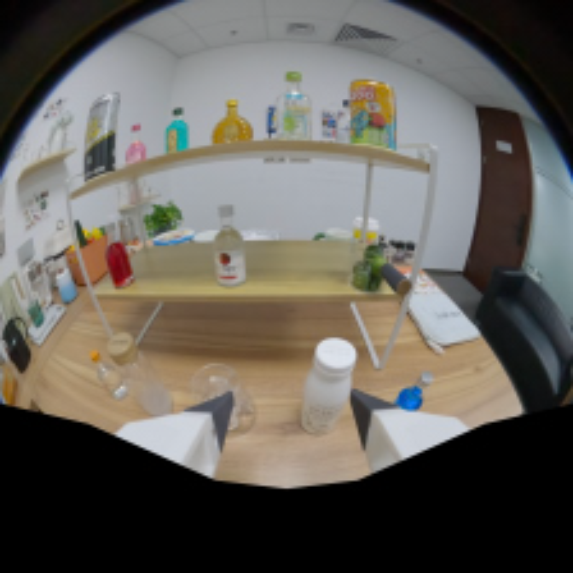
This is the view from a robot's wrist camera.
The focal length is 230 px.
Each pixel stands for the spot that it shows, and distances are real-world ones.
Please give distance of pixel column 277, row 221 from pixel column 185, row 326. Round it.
around 176 centimetres

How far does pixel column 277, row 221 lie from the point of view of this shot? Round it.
around 205 centimetres

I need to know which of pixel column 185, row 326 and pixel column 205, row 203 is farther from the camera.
pixel column 205, row 203

